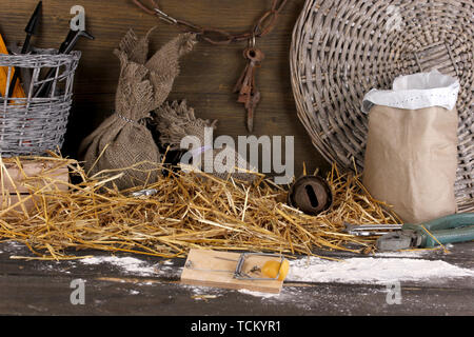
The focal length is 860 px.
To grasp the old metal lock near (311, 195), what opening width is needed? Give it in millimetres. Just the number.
49

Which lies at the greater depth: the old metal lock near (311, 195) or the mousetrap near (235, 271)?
old metal lock

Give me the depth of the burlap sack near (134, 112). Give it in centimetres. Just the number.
102.1

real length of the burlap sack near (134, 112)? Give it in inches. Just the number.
7.4

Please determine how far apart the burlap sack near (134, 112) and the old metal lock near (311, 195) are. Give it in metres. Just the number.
0.231

